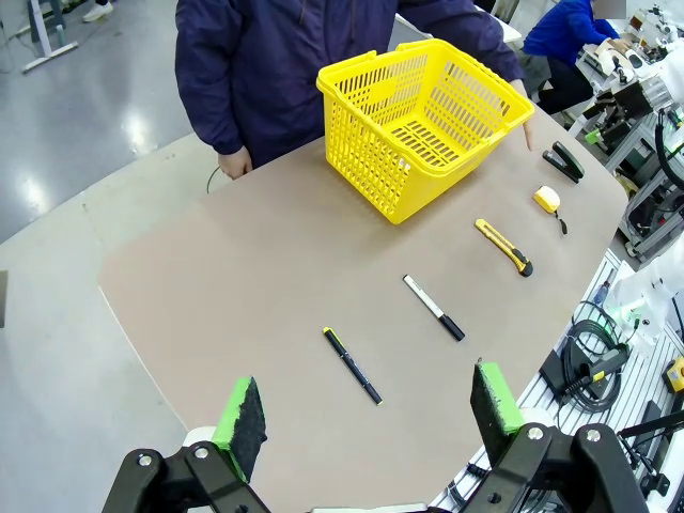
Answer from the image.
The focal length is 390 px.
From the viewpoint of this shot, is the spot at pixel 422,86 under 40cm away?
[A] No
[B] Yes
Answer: A
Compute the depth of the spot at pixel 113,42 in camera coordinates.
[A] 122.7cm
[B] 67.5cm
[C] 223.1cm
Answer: C
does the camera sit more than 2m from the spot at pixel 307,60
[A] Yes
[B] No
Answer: B
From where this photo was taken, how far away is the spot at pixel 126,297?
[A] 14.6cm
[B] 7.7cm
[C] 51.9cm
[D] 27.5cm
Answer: C
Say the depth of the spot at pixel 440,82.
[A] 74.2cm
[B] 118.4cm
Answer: A
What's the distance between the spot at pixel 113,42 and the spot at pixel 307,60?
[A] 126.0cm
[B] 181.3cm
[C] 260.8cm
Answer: C
